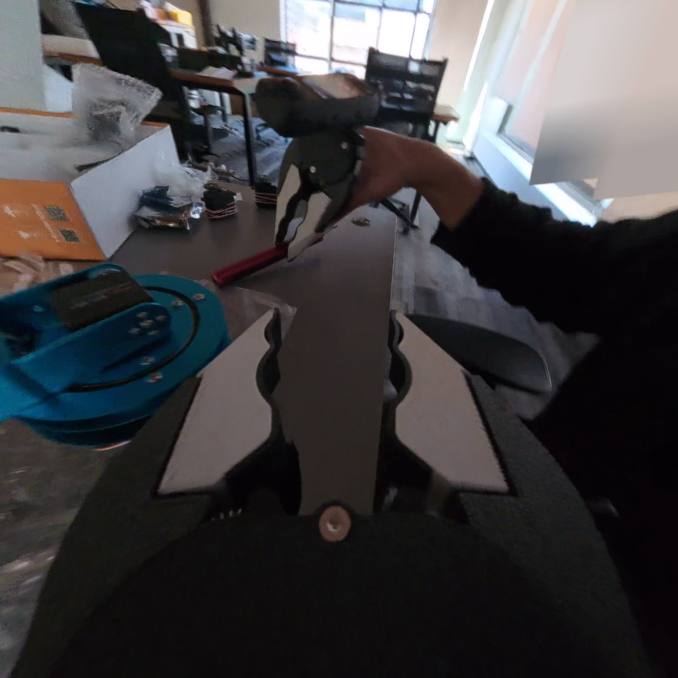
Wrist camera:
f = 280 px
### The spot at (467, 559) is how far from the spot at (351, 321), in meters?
0.276m

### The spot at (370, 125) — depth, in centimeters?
182.2cm

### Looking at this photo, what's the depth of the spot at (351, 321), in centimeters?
31.7cm

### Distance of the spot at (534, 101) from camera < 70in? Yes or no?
no

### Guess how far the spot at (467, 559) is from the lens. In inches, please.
1.8in

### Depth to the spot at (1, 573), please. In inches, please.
5.7in

